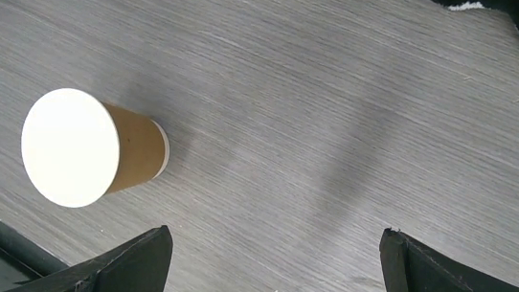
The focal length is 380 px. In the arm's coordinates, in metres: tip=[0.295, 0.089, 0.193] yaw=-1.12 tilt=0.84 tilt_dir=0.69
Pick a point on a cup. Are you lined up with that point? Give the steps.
Cup: pixel (88, 148)
Spot straight below the gripper: (333, 202)
Gap right in the picture ≈ -0.168 m
Gap up in the picture ≈ 0.041 m
Picture right, in the arm's axes = (cos(yaw), sin(yaw)) = (cos(-1.12), sin(-1.12)) = (0.436, -0.900)
Picture up, in the arm's axes = (-sin(yaw), cos(yaw)) = (0.900, 0.436)
Move = gap right · picture right + gap up · picture up = -0.168 · (0.436, -0.900) + 0.041 · (0.900, 0.436) = (-0.036, 0.169) m
Target = tip + move = (0.295, 0.089) + (-0.036, 0.169) = (0.259, 0.258) m
Distance to move = √((-0.036)² + 0.169²) = 0.173 m
Lined up (within 0.02 m)? 0.173 ≥ 0.02, so no
